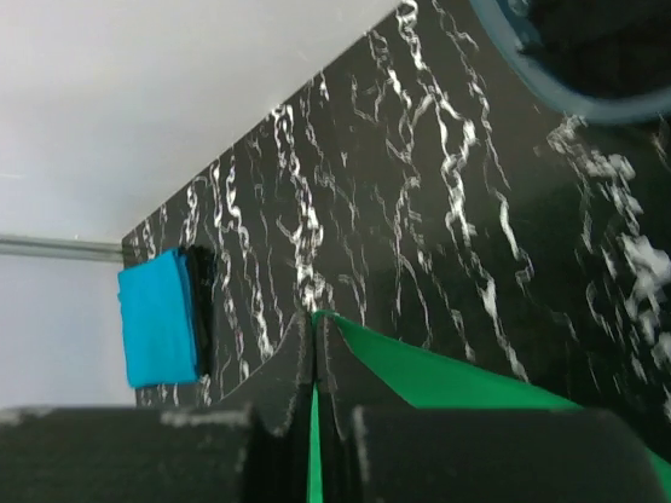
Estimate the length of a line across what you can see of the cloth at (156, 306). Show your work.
Physical size ≈ 20.6 cm
Edge pixels: (152, 260), (164, 382)
Size in the image = sqrt((164 - 152)^2 + (382 - 260)^2) = 123 px
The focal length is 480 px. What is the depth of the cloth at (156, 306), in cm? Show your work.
Depth = focal length * physical size / size in the image = 480 * 20.6 / 123 = 80.4 cm
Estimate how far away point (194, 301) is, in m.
0.748
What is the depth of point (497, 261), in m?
0.430
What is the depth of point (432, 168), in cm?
48.4
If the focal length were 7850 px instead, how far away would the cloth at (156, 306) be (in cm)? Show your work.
Depth = focal length * physical size / size in the image = 7850 * 20.6 / 123 = 1314.7 cm
